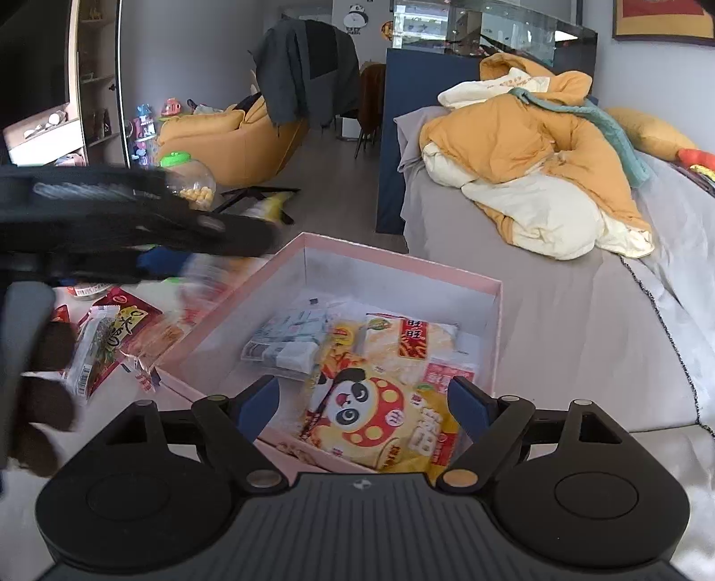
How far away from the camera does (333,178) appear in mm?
2258

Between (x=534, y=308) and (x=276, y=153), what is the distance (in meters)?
1.32

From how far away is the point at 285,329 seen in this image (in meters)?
0.27

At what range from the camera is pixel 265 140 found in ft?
4.14

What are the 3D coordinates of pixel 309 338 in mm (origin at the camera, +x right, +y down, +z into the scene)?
(-39, 27, 248)

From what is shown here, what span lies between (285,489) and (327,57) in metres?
1.42

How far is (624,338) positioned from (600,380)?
0.12m

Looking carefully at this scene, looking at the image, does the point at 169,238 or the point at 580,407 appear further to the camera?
the point at 169,238

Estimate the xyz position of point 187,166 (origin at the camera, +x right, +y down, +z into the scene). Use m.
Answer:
(-0.190, -0.149, 0.306)

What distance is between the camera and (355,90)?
1.27m

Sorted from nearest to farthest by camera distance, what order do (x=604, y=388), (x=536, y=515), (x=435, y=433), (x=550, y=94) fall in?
(x=536, y=515)
(x=435, y=433)
(x=604, y=388)
(x=550, y=94)

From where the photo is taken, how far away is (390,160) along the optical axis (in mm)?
1392

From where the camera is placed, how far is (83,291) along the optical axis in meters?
0.31

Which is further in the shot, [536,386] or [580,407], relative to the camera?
[536,386]

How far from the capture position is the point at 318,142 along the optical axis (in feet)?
10.32

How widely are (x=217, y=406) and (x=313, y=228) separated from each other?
1.61 metres

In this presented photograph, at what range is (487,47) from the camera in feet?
3.58
